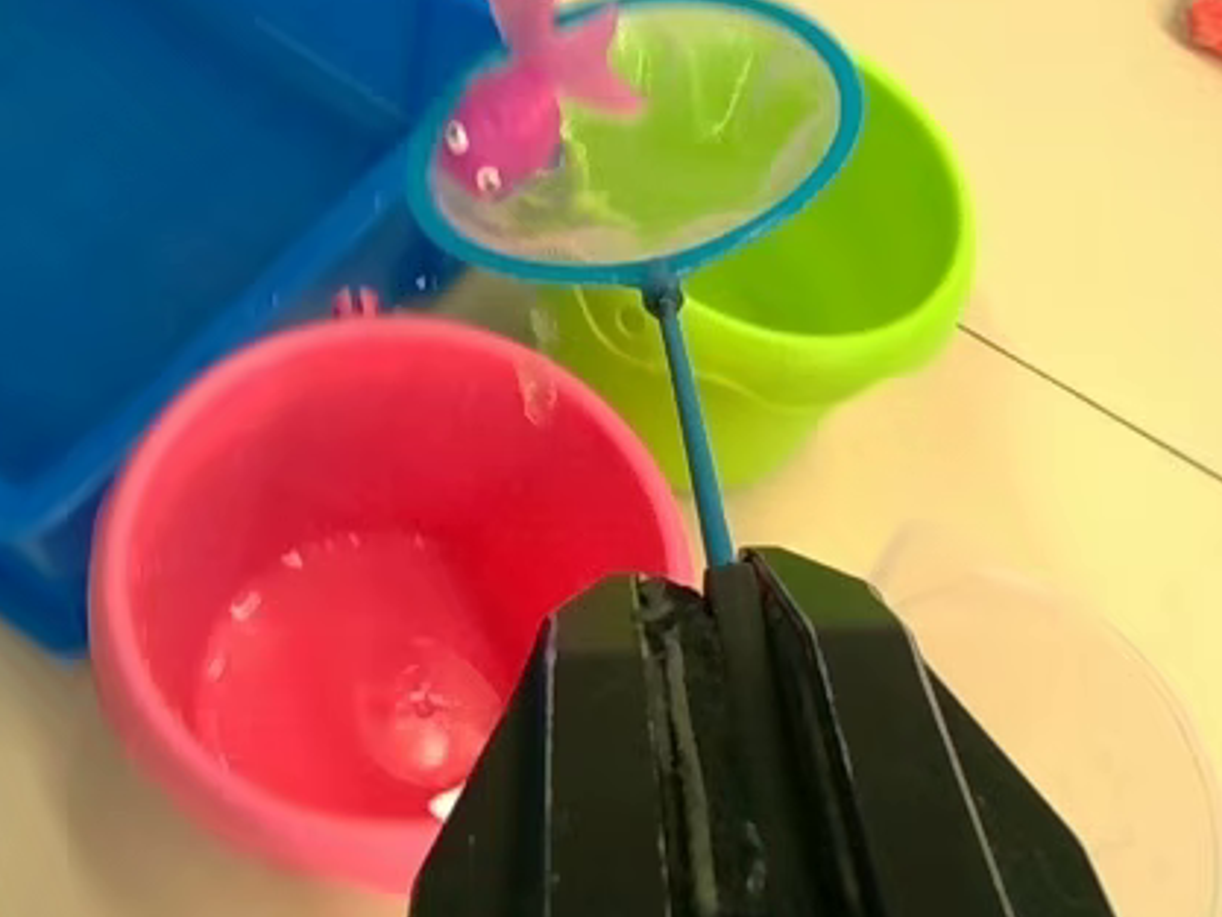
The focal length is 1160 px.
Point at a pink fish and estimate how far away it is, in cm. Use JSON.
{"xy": [502, 136], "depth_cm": 20.6}
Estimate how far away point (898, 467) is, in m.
0.36
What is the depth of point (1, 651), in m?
0.27
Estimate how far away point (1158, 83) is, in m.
0.49
